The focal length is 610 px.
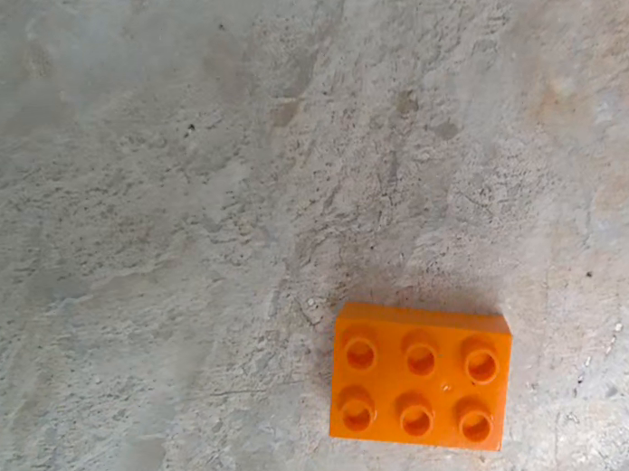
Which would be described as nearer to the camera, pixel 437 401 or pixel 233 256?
pixel 437 401

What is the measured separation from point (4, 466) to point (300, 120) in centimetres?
13.5

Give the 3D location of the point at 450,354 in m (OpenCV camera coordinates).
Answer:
(0.037, 0.030, 0.156)

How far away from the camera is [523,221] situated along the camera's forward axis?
16.5 cm

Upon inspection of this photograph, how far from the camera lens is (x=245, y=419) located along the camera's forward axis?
0.620 feet

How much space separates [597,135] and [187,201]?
117 millimetres

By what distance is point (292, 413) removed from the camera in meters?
0.186

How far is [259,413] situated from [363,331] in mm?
48

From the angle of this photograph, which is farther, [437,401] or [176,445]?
[176,445]

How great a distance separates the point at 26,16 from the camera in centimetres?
18.6

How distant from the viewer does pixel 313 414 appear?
0.185 meters

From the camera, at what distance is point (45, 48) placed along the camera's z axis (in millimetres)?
186

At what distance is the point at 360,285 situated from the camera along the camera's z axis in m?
0.177

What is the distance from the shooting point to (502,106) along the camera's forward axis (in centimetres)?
16.2

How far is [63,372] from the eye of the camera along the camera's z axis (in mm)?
198

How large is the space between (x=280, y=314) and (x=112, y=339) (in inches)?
1.98

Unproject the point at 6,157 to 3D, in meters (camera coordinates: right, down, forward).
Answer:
(-0.083, -0.020, 0.193)

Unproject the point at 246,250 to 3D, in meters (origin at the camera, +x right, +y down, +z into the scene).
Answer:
(-0.018, 0.005, 0.182)

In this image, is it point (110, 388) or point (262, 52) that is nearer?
point (262, 52)

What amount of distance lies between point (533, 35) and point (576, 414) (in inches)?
4.04

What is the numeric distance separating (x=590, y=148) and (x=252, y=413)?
123mm
